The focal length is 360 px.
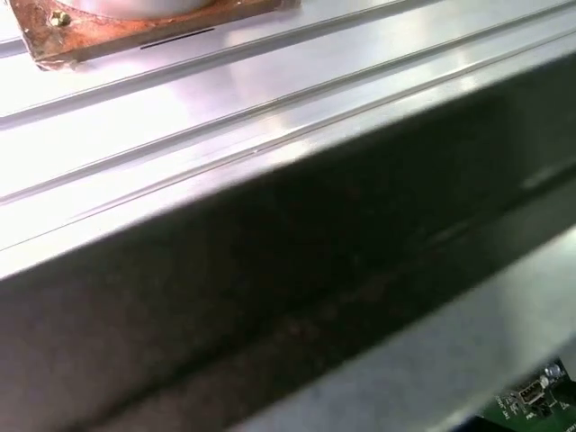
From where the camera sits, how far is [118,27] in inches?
7.46

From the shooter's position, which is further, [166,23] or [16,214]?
[166,23]

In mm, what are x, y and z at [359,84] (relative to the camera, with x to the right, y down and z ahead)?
(46, -85, 223)

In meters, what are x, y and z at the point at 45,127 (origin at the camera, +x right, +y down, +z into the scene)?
(-0.123, -0.047, 0.181)

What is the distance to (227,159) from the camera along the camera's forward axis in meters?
0.20

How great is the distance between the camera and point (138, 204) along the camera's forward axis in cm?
18.4

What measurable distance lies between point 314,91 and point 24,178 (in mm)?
163

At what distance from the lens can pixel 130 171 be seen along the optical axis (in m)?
0.19

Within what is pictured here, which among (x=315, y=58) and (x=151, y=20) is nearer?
(x=151, y=20)

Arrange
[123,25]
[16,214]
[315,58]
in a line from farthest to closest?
[315,58] > [123,25] > [16,214]

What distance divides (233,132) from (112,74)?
0.07 meters

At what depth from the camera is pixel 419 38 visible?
0.24m

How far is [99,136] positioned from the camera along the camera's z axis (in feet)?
0.61

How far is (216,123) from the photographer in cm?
20.0

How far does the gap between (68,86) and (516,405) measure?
28.6 centimetres

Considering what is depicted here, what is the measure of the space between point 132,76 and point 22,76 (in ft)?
0.17

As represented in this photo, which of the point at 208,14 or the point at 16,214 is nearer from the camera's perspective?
the point at 16,214

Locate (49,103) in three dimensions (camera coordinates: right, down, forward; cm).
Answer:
(-12.3, -6.0, 18.3)

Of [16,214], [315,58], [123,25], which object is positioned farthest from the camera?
[315,58]

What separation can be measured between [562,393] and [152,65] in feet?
0.93

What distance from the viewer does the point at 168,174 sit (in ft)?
0.62

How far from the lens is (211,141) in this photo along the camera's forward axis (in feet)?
0.65

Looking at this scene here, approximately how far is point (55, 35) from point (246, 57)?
10.0 cm
